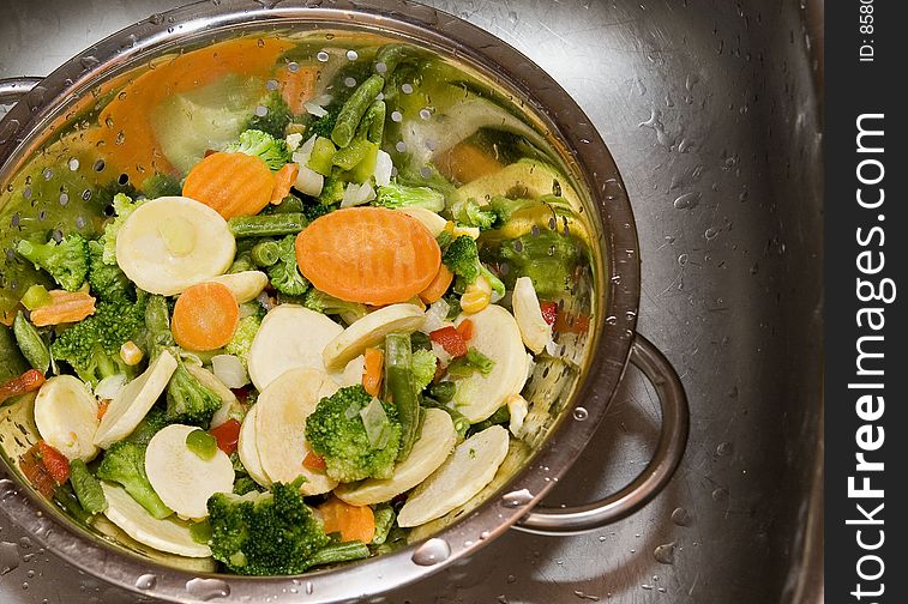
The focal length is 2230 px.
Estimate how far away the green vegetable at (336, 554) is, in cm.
79.5
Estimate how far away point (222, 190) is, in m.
0.867
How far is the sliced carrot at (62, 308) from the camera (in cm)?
85.2
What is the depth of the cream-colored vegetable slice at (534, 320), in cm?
83.8
